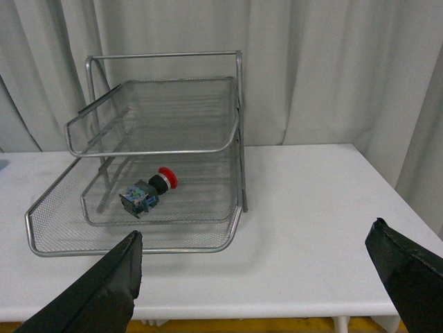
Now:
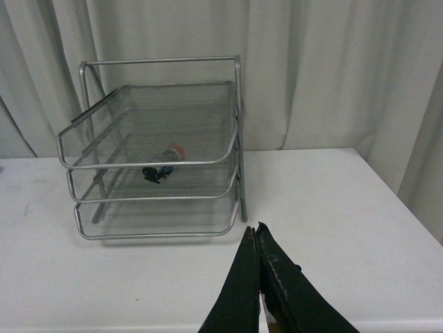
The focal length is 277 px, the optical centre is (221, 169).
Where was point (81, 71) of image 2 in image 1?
[87, 65]
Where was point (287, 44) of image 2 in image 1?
[287, 40]
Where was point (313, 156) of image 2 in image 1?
[313, 151]
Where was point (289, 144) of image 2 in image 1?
[289, 140]
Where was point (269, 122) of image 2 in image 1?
[269, 117]
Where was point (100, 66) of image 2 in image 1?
[105, 61]
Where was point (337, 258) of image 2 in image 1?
[334, 246]
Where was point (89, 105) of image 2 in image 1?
[95, 98]
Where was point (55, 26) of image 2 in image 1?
[62, 21]
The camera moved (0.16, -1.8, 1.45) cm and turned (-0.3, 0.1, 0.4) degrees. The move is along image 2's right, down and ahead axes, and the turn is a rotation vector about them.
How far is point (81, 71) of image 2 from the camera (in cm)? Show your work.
Match in image 1: (87, 65)
Lens distortion: small
Corrected for the turn = (87, 65) rotated by (0.3, -0.1, -0.4) degrees = (85, 64)
Disparity in y = 64 − 71 = -7 px, too small to triangulate
Depth by eye ≈ 48.5 cm
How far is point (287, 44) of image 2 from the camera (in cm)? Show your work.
Match in image 1: (287, 40)
Lens distortion: small
Corrected for the turn = (287, 40) rotated by (0.3, -0.1, -0.4) degrees = (286, 38)
Disparity in y = 38 − 44 = -6 px, too small to triangulate
Depth by eye ≈ 57.5 cm
